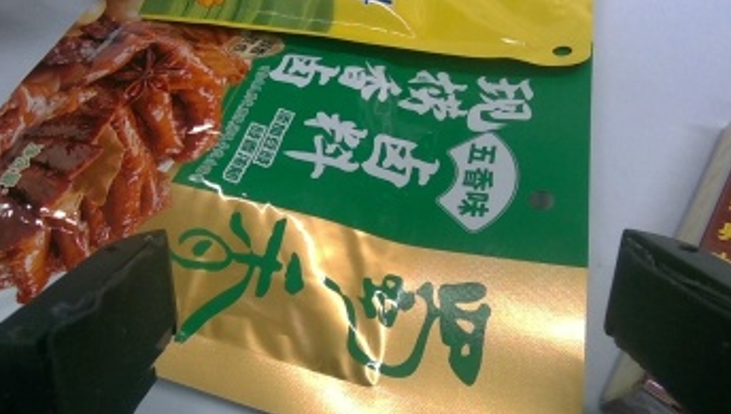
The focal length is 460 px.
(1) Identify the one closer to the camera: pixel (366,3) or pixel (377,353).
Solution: Pixel (377,353).
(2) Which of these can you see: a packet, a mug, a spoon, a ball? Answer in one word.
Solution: Packet
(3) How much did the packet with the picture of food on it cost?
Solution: I can't tell its cost from this photo.
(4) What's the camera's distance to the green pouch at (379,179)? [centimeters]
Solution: ~15.8 cm.
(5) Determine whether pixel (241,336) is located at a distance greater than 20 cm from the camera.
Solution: No.
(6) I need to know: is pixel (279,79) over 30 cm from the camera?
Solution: No.
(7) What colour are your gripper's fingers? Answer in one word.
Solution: Black
